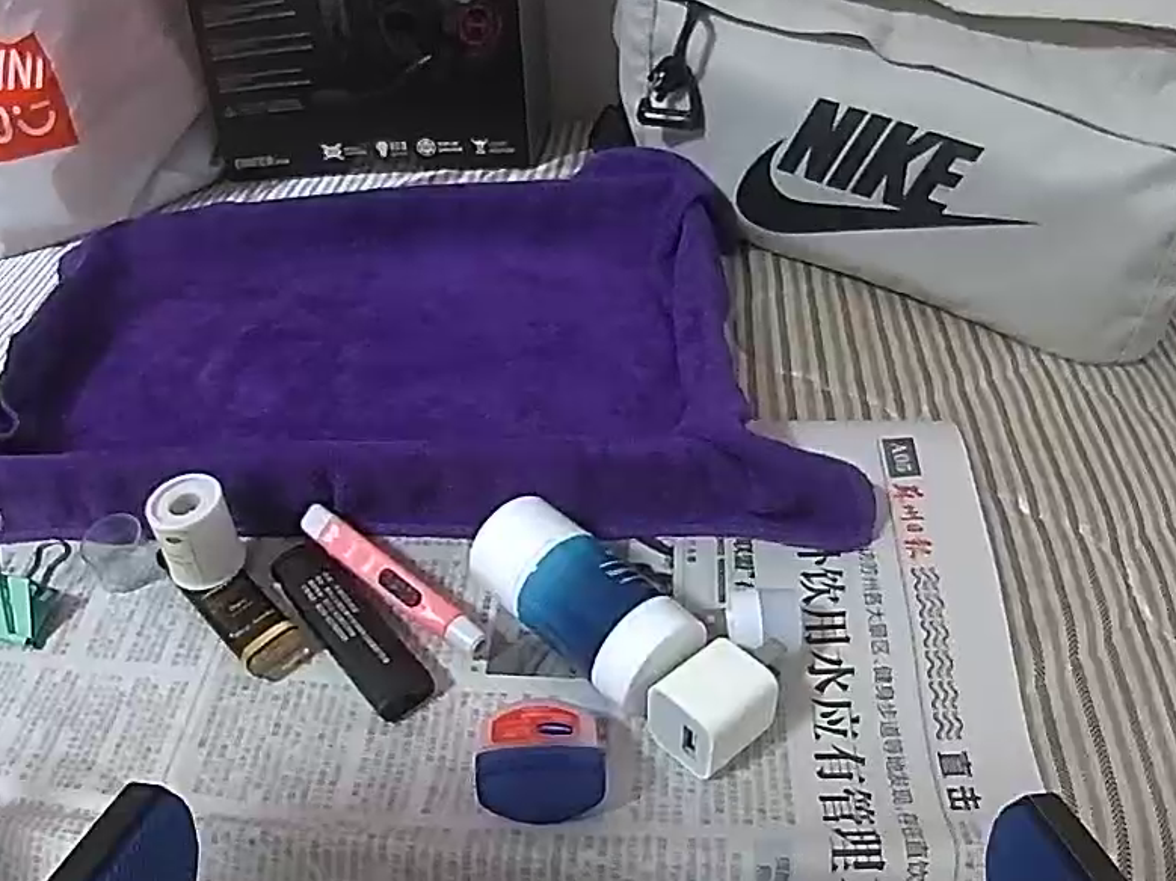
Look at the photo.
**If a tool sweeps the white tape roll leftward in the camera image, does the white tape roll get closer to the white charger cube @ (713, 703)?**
No.

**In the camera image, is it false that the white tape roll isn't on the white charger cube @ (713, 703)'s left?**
Yes.

